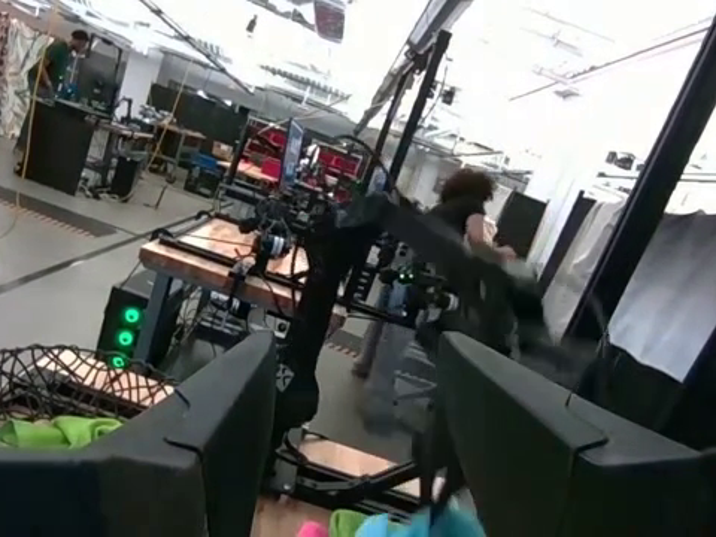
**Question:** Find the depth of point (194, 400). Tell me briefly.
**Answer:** Close to 0.2 ft.

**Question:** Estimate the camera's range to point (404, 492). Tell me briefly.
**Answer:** 2.6 ft.

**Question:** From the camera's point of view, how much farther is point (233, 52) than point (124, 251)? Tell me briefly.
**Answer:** Looks like 3.6 ft.

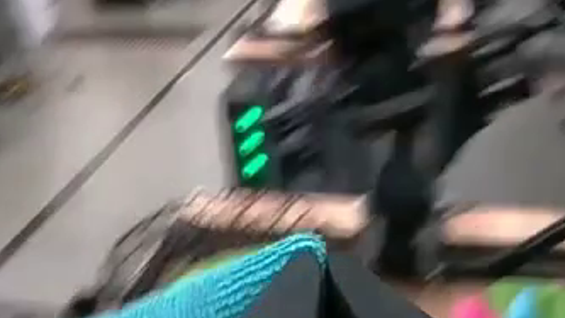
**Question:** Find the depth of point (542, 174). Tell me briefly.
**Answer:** Close to 8.7 ft.

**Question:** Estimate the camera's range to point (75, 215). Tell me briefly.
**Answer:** 8.8 ft.

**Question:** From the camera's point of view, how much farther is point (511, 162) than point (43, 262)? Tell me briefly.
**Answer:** Looks like 1.3 ft.

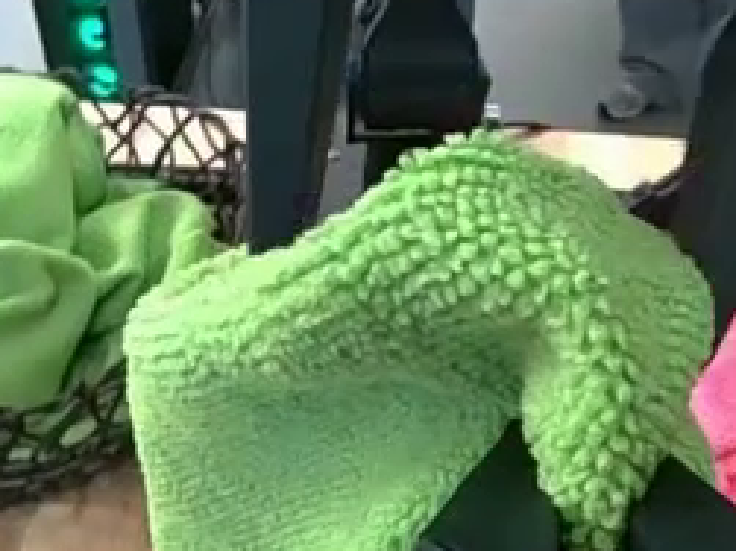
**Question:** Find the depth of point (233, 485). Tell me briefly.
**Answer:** Close to 0.4 ft.

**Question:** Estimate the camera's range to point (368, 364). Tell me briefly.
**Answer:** 0.3 ft.

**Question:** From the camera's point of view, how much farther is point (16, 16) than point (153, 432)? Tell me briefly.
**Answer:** Looks like 9.2 ft.

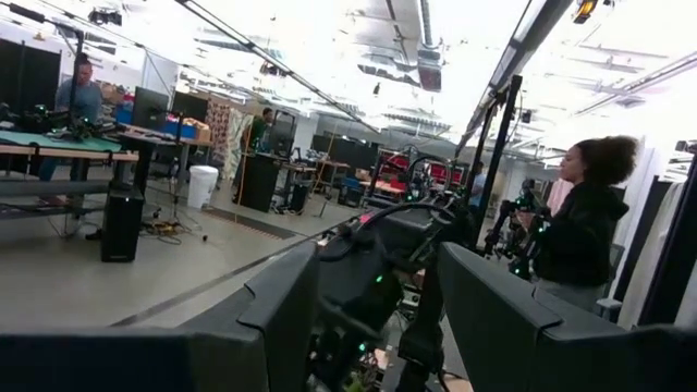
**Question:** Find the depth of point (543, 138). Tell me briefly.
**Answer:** Close to 16.6 ft.

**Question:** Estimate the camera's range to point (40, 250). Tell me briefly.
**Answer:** 9.7 ft.

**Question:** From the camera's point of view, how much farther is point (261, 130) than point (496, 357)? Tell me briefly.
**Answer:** Looks like 19.0 ft.

